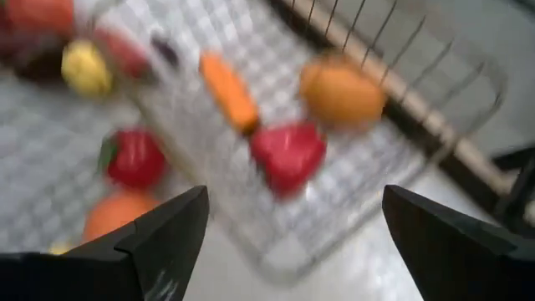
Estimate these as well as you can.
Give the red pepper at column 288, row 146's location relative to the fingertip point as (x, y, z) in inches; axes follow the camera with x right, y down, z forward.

(0.2, -0.9, 6.1)

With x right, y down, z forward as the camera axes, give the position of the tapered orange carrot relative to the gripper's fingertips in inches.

(-2.4, -3.8, 8.0)

